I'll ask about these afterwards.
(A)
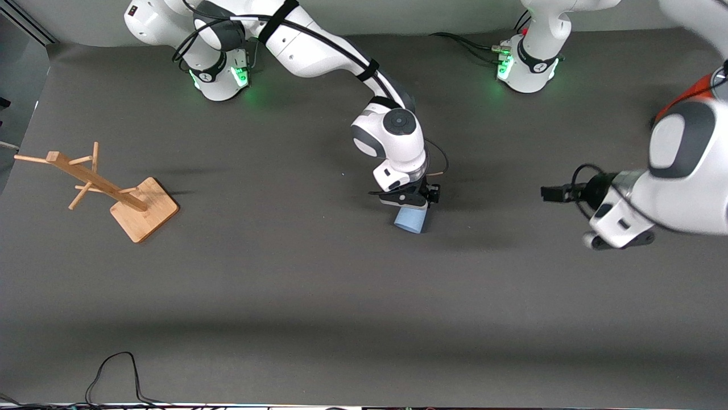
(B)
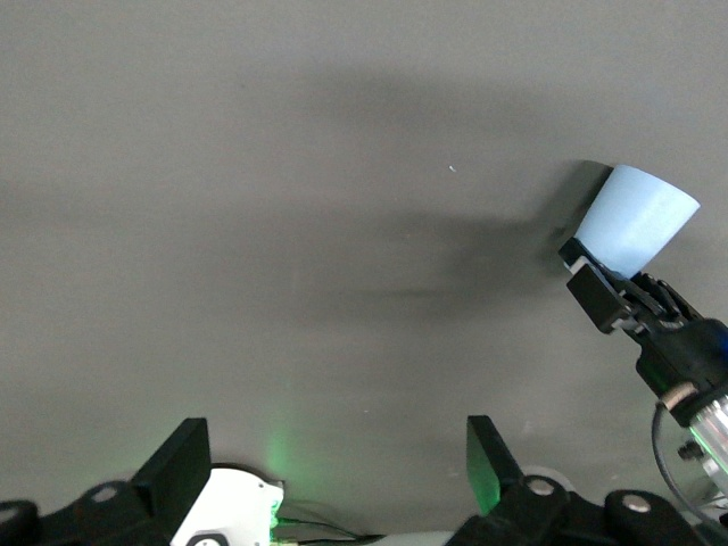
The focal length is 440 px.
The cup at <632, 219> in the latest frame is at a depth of 38.7cm.
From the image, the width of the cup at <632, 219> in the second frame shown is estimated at 7.4cm.
